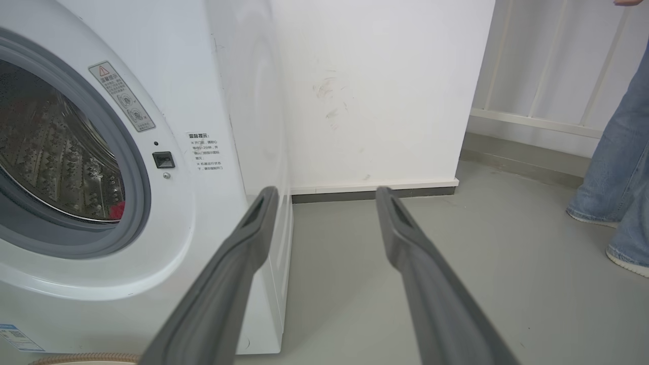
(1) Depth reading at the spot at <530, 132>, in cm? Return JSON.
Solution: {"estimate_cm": 141.2}
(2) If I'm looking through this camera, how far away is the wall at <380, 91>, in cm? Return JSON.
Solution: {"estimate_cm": 82.5}
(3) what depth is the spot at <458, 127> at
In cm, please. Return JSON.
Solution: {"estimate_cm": 88.3}
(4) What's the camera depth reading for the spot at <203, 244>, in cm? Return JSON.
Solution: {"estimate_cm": 36.3}
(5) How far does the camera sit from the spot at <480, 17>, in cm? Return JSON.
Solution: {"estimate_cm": 71.3}
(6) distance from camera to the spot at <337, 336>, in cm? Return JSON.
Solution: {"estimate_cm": 57.2}
